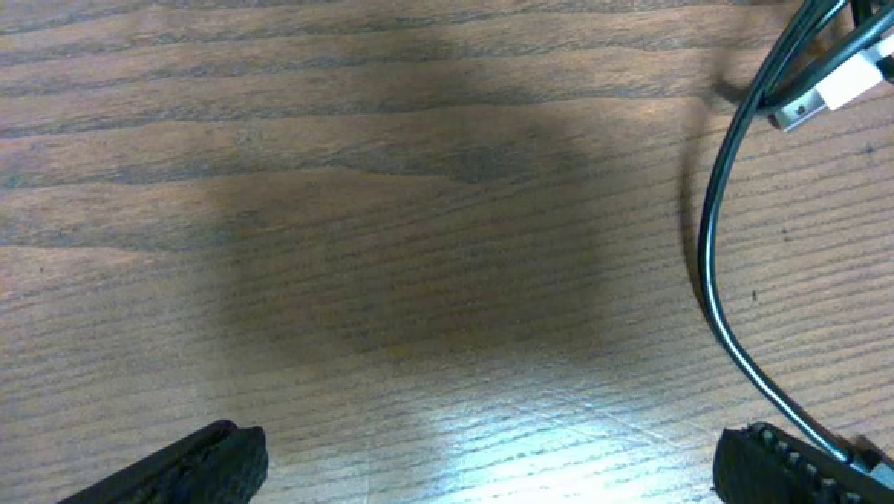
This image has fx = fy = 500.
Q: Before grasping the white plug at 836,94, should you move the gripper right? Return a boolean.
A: true
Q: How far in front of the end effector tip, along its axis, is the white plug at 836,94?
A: 7.6 centimetres
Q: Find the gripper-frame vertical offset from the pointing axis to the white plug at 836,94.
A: 5.7 centimetres up
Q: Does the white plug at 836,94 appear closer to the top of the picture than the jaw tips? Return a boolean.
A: true
